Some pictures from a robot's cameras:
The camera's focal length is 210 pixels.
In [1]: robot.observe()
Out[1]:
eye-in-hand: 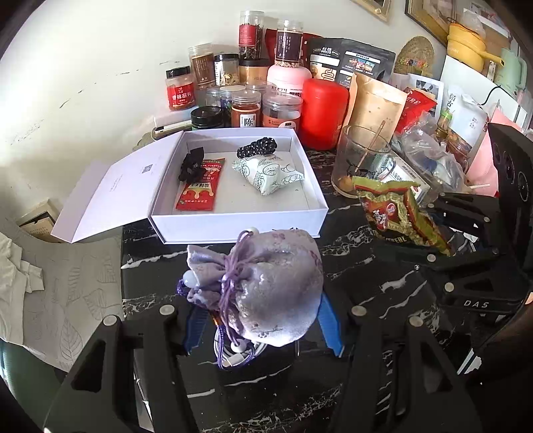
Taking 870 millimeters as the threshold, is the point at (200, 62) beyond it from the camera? no
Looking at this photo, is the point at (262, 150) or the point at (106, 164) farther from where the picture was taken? point at (106, 164)
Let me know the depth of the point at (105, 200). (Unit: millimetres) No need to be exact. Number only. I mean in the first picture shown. 288
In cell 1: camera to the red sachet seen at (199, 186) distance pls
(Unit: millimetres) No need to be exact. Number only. 331
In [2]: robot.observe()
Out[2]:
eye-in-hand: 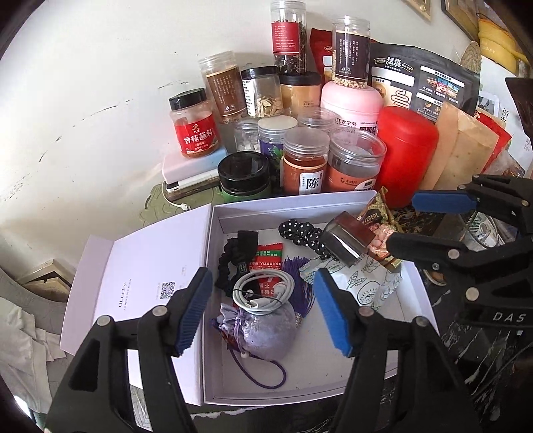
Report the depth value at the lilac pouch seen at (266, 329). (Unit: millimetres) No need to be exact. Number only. 163
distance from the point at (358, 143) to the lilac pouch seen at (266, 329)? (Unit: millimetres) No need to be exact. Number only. 259
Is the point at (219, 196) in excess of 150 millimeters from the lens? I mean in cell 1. yes
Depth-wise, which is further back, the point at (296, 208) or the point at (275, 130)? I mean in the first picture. point at (275, 130)
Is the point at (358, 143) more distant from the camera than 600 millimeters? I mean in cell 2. no
